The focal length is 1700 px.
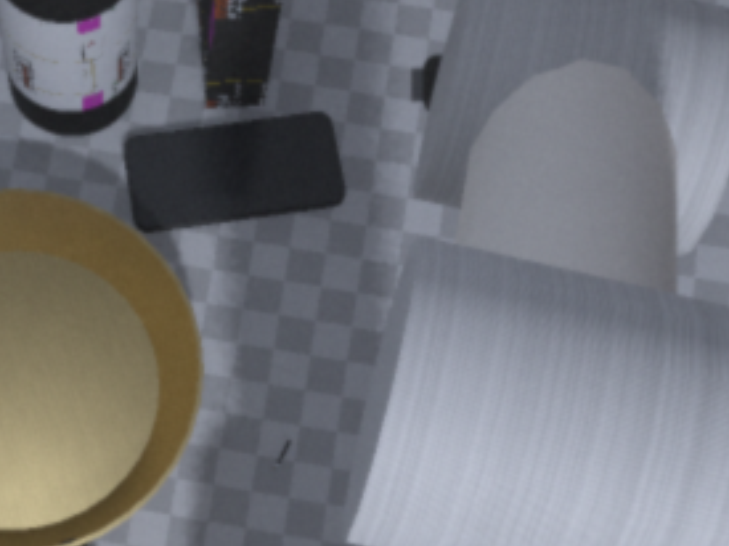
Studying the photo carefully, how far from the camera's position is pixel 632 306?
0.563m

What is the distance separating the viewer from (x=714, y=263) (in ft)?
3.811

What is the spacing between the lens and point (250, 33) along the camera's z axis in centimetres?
106.3

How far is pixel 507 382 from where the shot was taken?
53.8cm

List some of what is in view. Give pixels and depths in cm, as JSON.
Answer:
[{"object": "phone", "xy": [234, 170], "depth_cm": 113.4}]
